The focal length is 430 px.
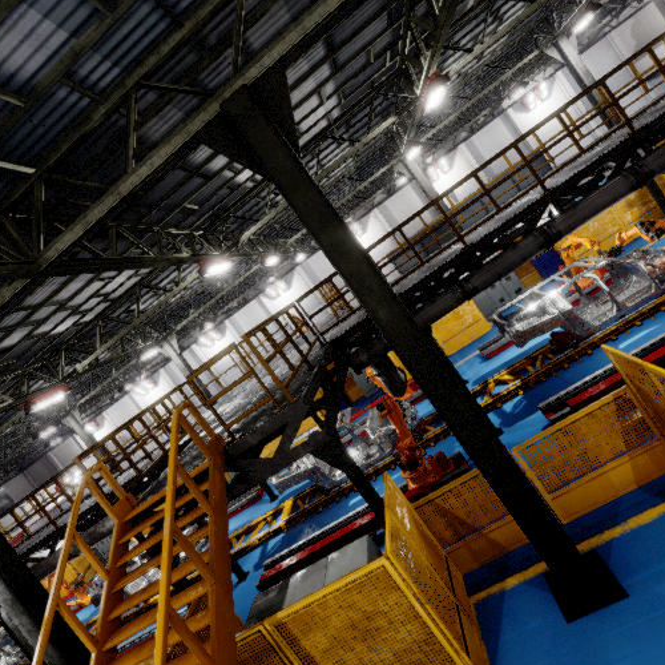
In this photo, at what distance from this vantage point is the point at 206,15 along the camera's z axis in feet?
16.8

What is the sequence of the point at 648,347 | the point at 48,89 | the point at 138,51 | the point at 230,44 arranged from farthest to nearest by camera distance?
the point at 648,347
the point at 230,44
the point at 138,51
the point at 48,89

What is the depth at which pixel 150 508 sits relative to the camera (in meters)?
7.36

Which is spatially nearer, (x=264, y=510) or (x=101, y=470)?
(x=101, y=470)

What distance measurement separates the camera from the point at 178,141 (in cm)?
545

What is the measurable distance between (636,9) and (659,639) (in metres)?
40.3

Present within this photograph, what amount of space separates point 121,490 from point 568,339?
1107 cm

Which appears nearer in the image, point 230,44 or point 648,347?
point 230,44

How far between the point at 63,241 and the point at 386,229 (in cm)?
3066

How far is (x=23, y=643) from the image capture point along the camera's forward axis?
13573mm

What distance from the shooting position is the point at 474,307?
57.3 ft

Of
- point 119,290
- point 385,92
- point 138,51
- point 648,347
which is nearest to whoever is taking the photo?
point 138,51

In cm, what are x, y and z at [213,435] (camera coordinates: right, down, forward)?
(-198, 170, 701)

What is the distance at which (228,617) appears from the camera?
514cm

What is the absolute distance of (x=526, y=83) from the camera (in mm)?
22668

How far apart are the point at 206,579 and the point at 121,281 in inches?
400

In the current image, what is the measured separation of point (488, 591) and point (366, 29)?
34.8 ft

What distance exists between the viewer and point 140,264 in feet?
28.2

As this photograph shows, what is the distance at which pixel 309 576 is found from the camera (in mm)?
6153

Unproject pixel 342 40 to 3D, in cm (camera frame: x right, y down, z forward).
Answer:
(19, -589, 839)

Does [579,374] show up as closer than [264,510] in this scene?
Yes

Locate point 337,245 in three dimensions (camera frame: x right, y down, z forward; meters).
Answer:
(0.05, -1.11, 5.36)

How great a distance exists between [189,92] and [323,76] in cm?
501
